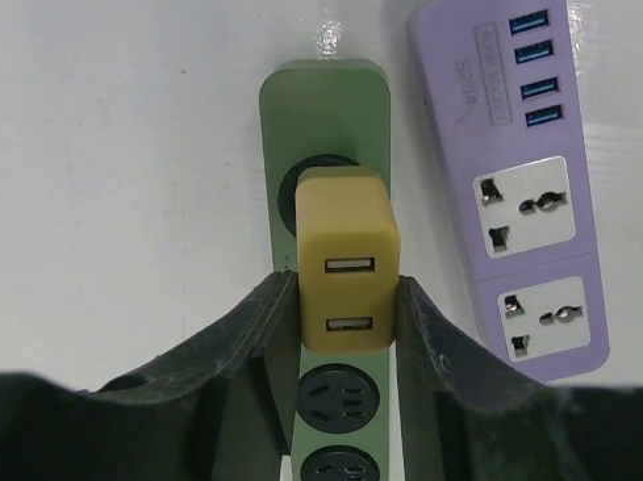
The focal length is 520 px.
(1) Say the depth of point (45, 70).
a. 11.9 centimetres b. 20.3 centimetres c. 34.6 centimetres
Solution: b
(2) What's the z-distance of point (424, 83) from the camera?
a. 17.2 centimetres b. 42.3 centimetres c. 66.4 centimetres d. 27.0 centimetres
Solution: a
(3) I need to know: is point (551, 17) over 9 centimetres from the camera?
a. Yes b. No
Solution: a
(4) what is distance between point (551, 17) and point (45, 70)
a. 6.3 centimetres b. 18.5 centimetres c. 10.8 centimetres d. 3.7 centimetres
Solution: b
